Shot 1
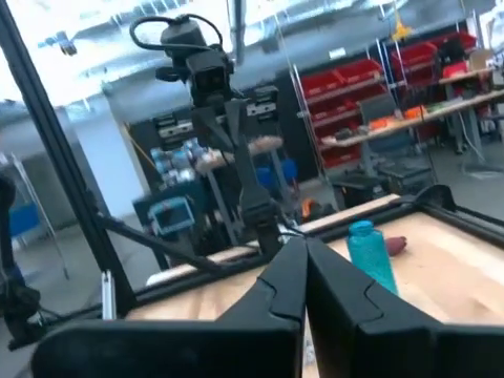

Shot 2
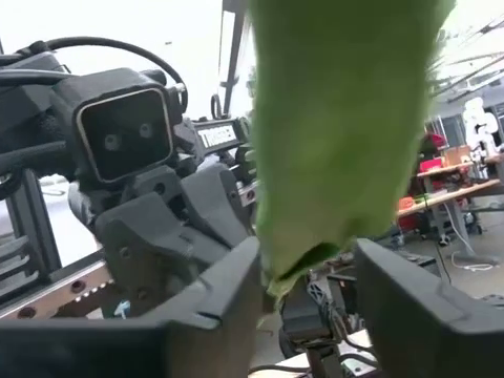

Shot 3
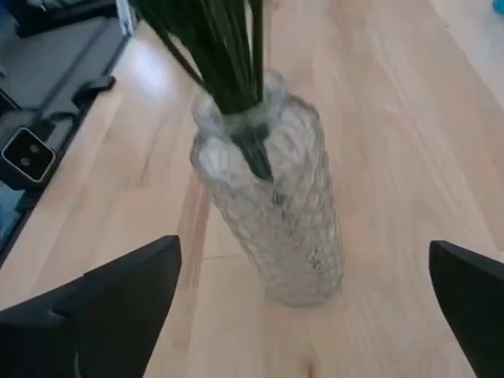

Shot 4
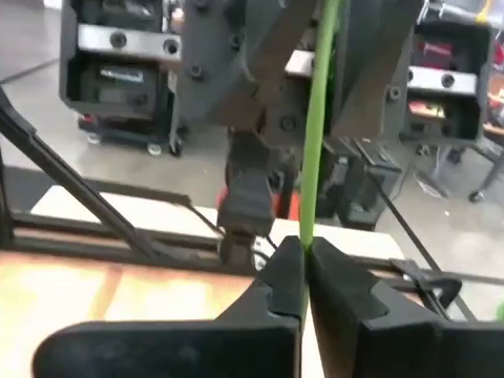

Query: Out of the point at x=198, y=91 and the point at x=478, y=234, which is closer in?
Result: The point at x=198, y=91
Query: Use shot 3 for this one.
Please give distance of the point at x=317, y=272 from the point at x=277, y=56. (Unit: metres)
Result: 0.29 m
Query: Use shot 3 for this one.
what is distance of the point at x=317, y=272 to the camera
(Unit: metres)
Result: 0.17 m
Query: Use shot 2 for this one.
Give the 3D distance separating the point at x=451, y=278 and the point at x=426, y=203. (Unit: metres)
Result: 0.73 m
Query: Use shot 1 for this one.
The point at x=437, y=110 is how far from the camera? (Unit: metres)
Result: 3.04 m
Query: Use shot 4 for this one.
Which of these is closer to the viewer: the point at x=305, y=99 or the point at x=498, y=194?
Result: The point at x=305, y=99
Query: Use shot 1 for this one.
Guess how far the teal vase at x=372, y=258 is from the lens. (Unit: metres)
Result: 0.46 m
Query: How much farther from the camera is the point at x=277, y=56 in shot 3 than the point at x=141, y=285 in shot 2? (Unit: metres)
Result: 0.24 m
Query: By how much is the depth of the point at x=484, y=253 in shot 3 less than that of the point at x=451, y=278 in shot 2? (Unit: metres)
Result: 2.82 m
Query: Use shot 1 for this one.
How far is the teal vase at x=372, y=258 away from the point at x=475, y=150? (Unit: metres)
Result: 3.70 m
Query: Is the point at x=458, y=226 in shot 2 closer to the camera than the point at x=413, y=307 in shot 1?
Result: No
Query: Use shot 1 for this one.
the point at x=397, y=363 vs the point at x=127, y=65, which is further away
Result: The point at x=127, y=65
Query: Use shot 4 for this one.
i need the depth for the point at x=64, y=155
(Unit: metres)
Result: 2.40 m
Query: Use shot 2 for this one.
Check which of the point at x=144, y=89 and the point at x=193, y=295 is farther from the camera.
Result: The point at x=144, y=89
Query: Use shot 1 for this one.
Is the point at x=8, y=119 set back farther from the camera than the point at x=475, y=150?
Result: Yes
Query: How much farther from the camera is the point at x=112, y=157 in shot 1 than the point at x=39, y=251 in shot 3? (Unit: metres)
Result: 4.64 m
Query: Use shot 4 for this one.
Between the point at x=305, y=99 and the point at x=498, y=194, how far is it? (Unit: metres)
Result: 4.37 m
